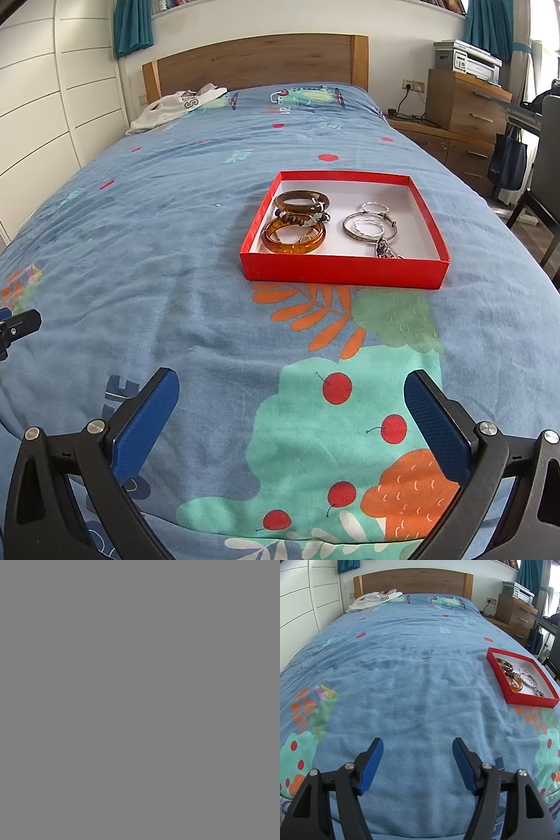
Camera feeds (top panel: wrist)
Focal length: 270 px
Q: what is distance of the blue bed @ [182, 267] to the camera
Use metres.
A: 0.283 m
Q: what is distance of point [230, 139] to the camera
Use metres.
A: 0.669 m
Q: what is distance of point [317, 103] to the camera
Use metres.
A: 1.102 m
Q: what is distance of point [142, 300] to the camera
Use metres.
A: 0.259 m
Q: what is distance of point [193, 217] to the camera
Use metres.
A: 0.361 m
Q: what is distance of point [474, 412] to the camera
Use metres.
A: 0.140 m
